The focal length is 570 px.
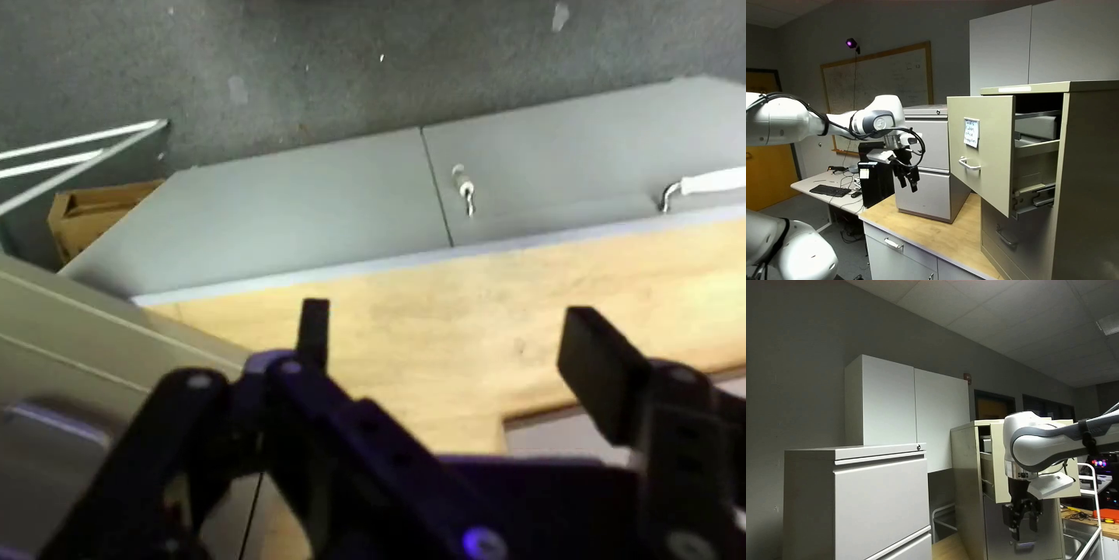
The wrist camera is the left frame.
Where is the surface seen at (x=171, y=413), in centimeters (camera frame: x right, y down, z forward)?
(-3.7, 2.4, 10.1)

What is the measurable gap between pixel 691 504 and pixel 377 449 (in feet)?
0.141

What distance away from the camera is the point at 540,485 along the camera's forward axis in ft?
0.305

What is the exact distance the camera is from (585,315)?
6.21 inches

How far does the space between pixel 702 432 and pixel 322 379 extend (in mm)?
68

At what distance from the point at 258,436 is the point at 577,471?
0.060 metres

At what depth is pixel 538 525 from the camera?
8.4 cm

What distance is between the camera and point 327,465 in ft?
0.311

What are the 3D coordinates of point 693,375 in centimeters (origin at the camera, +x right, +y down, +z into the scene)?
(6.7, 2.0, 12.6)

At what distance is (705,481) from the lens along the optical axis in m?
0.086

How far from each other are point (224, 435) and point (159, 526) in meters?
0.033

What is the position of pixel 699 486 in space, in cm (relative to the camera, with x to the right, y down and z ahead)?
(4.6, 2.9, 8.4)

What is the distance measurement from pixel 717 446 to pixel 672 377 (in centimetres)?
3.1

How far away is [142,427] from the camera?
98 millimetres

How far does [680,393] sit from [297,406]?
0.076 m

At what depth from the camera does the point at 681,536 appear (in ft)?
0.239

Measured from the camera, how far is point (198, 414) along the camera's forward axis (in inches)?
4.01

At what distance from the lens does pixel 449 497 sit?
7.7 cm
